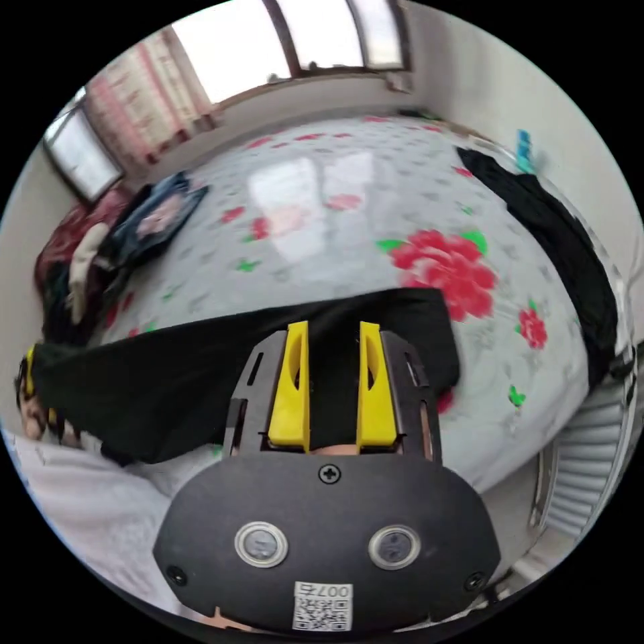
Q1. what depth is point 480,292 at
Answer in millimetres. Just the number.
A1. 251

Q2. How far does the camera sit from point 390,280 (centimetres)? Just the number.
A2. 29.3

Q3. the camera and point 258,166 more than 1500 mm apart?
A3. No

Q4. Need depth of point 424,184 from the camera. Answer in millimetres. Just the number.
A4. 384

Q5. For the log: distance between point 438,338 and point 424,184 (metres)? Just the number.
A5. 0.452

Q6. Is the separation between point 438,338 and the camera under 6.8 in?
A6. No

